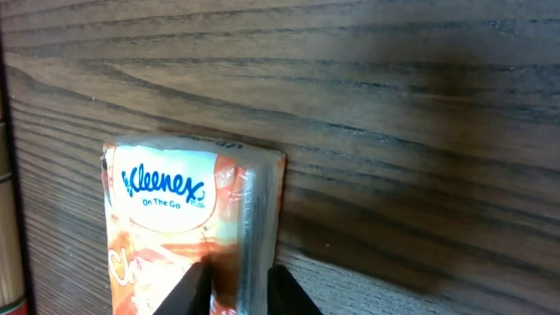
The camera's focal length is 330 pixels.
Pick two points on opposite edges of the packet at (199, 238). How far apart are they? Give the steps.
Actual span ≈ 5.3 cm
Opposite edges: (107, 231), (274, 245)
Apparent span = √((274 − 107)² + (245 − 231)²) = 168 px
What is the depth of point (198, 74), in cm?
10.8
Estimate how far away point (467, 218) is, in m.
0.082
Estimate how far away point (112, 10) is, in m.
0.119
